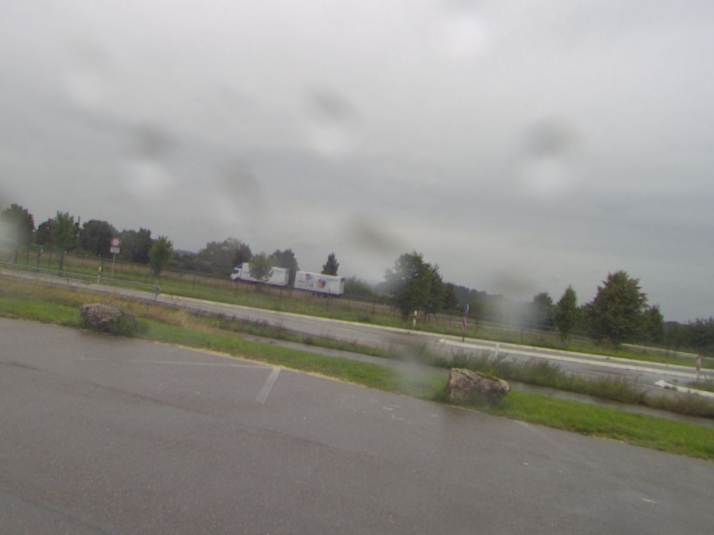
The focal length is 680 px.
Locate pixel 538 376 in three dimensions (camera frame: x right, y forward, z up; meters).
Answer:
(5.69, 22.81, -3.38)

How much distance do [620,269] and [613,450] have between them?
47412mm

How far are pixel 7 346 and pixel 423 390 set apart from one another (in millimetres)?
6144

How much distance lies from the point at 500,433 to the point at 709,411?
15618 millimetres

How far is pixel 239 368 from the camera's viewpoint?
10128 mm

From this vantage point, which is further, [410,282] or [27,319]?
[410,282]

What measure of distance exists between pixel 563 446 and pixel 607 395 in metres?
15.1

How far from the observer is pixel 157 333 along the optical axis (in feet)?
42.0

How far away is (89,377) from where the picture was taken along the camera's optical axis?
7.74 meters

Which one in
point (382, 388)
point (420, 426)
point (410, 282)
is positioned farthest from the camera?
point (410, 282)

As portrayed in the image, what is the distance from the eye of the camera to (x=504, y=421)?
8930 millimetres

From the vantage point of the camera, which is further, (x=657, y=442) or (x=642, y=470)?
(x=657, y=442)

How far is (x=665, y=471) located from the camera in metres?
7.45

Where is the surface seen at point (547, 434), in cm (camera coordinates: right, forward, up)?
(223, 851, -194)

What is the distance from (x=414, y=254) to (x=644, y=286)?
17.5 meters

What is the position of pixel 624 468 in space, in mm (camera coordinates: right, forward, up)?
(2649, 7252, -1957)

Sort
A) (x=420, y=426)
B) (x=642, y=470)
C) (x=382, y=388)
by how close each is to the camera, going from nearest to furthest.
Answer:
(x=642, y=470) → (x=420, y=426) → (x=382, y=388)

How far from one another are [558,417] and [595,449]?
6.24ft

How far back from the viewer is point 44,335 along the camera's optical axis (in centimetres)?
1043

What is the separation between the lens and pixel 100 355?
945 cm

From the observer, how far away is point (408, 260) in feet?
152

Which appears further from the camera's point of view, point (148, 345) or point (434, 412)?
point (148, 345)

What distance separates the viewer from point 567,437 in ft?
28.1
